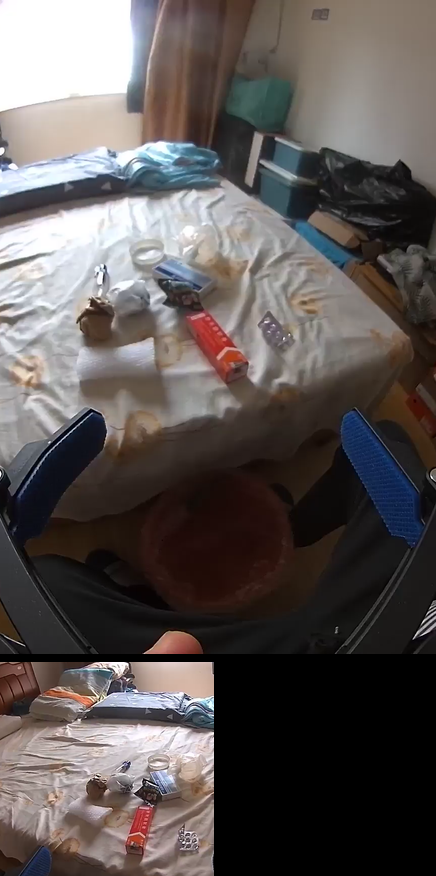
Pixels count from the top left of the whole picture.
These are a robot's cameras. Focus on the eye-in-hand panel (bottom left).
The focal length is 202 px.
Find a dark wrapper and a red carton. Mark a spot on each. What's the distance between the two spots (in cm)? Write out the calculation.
Dark wrapper: pixel (149, 791), depth ≈ 60.3 cm
Red carton: pixel (140, 829), depth ≈ 49.0 cm
Offset across the image ≈ 10.1 cm
Depth offset = 60.3 - 49.0 = 11.3 cm
Total distance = √(offset across the image² + depth offset²) = √(10.1² + 11.3²) = 15.2 cm
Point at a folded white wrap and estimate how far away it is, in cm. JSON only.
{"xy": [89, 814], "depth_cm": 55.0}
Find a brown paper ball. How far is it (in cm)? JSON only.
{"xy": [97, 785], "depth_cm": 62.1}
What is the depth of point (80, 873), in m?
0.494
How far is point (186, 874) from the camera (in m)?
0.416
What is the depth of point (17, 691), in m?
1.628
